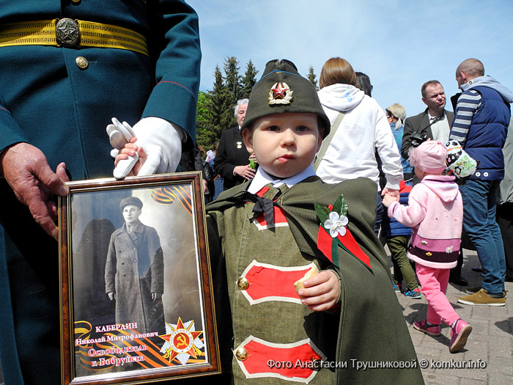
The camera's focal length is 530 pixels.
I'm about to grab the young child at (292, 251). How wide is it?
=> 31.4 centimeters.
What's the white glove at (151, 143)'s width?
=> 10.0 centimeters.
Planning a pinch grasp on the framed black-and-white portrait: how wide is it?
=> 23.5 centimeters.
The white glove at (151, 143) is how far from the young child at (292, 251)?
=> 33.4 centimeters.
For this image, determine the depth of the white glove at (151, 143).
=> 90.4 centimeters.
